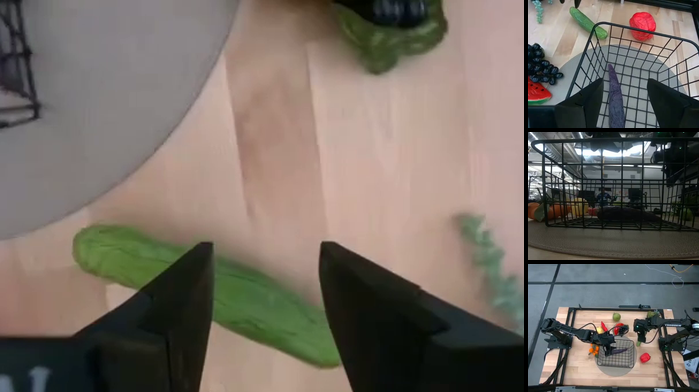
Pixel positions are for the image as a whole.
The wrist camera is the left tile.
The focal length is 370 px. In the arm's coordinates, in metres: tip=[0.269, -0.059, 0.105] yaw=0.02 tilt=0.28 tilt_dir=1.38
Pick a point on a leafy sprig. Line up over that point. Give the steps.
Leafy sprig: pixel (499, 279)
Going straight down, the gripper lands at: (226, 217)
Offset right in the picture ≈ 0.180 m
Offset up in the picture ≈ -0.043 m
Picture right, in the arm's axes = (cos(yaw), sin(yaw)) = (cos(0.02), sin(0.02)) = (1.000, 0.020)
Picture up, in the arm's axes = (-sin(yaw), cos(yaw)) = (-0.020, 1.000)
Move = offset right × picture right + offset up × picture up = 0.180 × (1.000, 0.020) + (-0.043) × (-0.020, 1.000) = (0.181, -0.039) m
Goal = tip + move = (0.269, -0.059) + (0.181, -0.039) = (0.450, -0.098) m
Distance to move = √(0.181² + (-0.039)²) = 0.185 m
Lined up before the move (within 0.02 m)? 0.185 ≥ 0.02, so no
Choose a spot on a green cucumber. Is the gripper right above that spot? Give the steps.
Green cucumber: pixel (228, 293)
Going straight down, the gripper lands at: (226, 217)
Offset right in the picture ≈ -0.002 m
Offset up in the picture ≈ -0.037 m
Picture right, in the arm's axes = (cos(yaw), sin(yaw)) = (cos(0.02), sin(0.02)) = (1.000, 0.020)
Picture up, in the arm's axes = (-sin(yaw), cos(yaw)) = (-0.020, 1.000)
Move = offset right × picture right + offset up × picture up = -0.002 × (1.000, 0.020) + (-0.037) × (-0.020, 1.000) = (-0.001, -0.037) m
Goal = tip + move = (0.269, -0.059) + (-0.001, -0.037) = (0.268, -0.096) m
Distance to move = √((-0.001)² + (-0.037)²) = 0.037 m
Lined up (within 0.02 m)? 0.037 ≥ 0.02, so no
